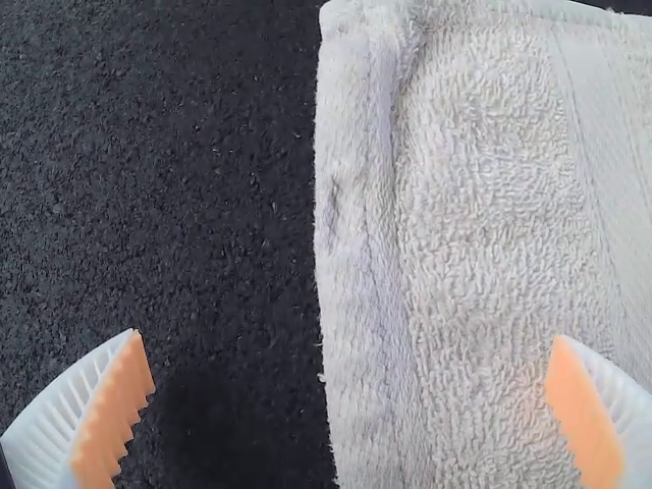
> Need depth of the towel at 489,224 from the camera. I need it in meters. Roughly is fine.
Looks like 0.12m.
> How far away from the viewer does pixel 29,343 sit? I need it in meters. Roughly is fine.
Estimated at 0.12m.
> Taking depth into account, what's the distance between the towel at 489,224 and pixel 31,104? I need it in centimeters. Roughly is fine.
Around 13cm, point to point.
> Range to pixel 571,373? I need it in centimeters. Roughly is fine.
The camera is 10cm from pixel 571,373.
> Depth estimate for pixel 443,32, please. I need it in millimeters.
The camera is 135mm from pixel 443,32.
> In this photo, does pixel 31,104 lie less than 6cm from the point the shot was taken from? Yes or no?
no
